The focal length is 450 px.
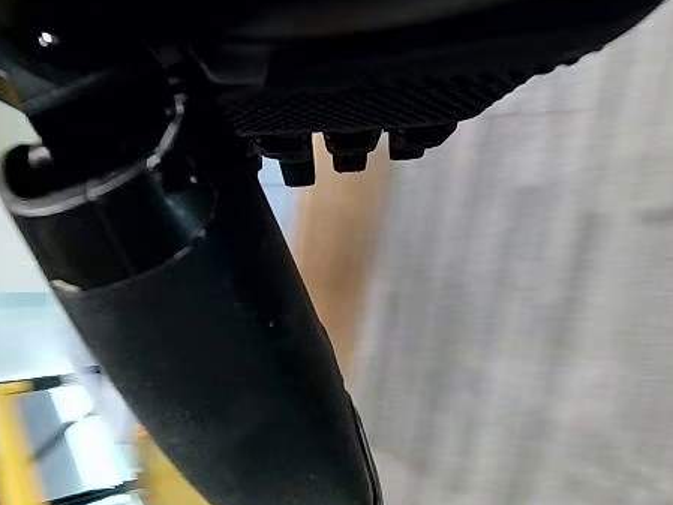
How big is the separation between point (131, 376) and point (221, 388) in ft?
0.039

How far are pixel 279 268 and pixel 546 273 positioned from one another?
0.664m

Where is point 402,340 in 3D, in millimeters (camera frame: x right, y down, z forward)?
(119, 163, 825)

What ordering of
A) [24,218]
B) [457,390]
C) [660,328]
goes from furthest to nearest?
1. [457,390]
2. [660,328]
3. [24,218]

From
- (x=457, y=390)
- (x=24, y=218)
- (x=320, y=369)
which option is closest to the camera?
(x=24, y=218)

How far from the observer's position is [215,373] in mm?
59

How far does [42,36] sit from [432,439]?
82.2 centimetres

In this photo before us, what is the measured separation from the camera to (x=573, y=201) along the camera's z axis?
64.0 centimetres

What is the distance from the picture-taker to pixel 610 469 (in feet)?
1.880

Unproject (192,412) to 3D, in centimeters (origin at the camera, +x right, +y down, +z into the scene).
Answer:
(-2.1, 2.3, 6.1)

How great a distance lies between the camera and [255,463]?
0.066 metres

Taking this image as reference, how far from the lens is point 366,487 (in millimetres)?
78

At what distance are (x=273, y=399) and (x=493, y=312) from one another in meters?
0.694

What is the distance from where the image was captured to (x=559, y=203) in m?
0.651

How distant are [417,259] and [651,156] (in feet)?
1.164

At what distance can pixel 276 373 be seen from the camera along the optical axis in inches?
2.43

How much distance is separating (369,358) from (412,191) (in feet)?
1.085

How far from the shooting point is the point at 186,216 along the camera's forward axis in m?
0.052

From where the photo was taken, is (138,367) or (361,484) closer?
(138,367)

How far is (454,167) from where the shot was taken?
776 millimetres

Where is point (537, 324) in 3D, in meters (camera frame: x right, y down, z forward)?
(0.283, 0.104, 0.657)

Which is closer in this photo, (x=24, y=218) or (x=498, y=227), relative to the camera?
(x=24, y=218)

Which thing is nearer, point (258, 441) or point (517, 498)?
point (258, 441)
